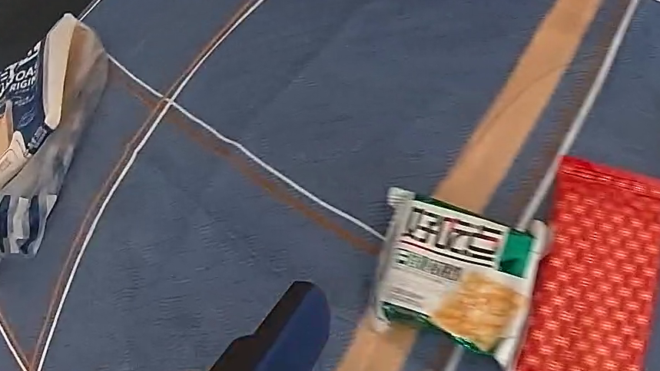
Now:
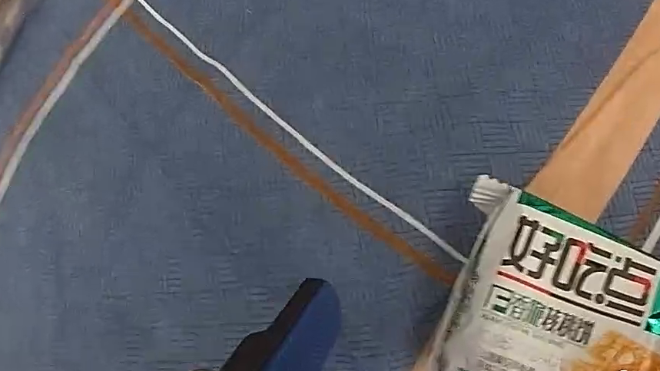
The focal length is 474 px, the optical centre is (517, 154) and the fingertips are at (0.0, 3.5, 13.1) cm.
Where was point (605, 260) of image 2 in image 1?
[467, 228]
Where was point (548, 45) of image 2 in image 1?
[445, 99]
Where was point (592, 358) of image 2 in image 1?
[462, 290]
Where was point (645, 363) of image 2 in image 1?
[500, 293]
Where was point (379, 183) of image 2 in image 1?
[340, 203]
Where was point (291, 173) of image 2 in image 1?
[286, 205]
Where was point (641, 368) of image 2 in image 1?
[497, 296]
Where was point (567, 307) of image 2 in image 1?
[444, 259]
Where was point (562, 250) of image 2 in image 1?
[439, 225]
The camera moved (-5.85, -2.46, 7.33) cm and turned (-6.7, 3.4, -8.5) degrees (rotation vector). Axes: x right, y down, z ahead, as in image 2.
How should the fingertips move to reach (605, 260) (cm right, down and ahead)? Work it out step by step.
In image 1: (467, 228)
Lens distortion: small
Corrected for the turn = (467, 228) rotated by (6.7, -3.4, 8.5) degrees = (433, 162)
Parallax in x = 433 − 605 = -172 px
Pixels from centre = 433 − 517 = -84 px
Depth = (focal length × move right − pixels from centre × move ahead) / parallax = (474 × (-5.85) − (-84) × 7.33) / (-172) = (-2772.9 − (-615.72)) / (-172) = -2157.18 / (-172) = 12.5 cm
Right of the camera = (x − centre x) × depth / focal length = (605 − 517) × 12.5 / 474 = 2.3 cm
Down from the camera = (y − centre y) × depth / focal length = (260 − 154) × 12.5 / 474 = 2.8 cm
Offset = (right, down, depth) − fingertips = (2.3, 2.8, 12.5) − (0.0, 3.5, 13.1) = (2.3, -0.7, -0.6) cm
Is that point where the fingertips would close? maybe
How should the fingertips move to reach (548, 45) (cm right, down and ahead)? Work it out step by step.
In image 1: (445, 99)
Lens distortion: small
Corrected for the turn = (445, 99) rotated by (6.7, -3.4, 8.5) degrees = (428, 28)
Parallax in x = 428 − 548 = -120 px
Pixels from centre = 428 − 517 = -89 px
Depth = (focal length × move right − pixels from centre × move ahead) / parallax = (474 × (-5.85) − (-89) × 7.33) / (-120) = (-2772.9 − (-652.37)) / (-120) = -2120.53 / (-120) = 17.7 cm
Right of the camera = (x − centre x) × depth / focal length = (548 − 517) × 17.7 / 474 = 1.2 cm
Down from the camera = (y − centre y) × depth / focal length = (45 − 154) × 17.7 / 474 = -4.1 cm
Offset = (right, down, depth) − fingertips = (1.2, -4.1, 17.7) − (0.0, 3.5, 13.1) = (1.2, -7.6, 4.6) cm
Is that point where the fingertips would close? no
